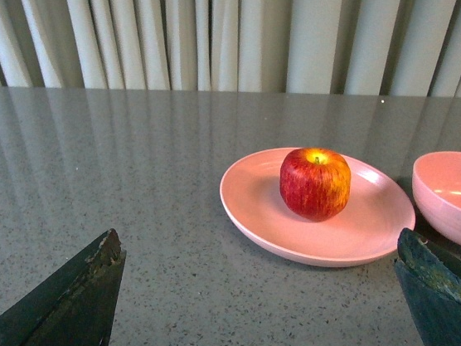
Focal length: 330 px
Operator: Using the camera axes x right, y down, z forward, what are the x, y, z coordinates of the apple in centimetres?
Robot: [8.4, 1.7, 30.4]
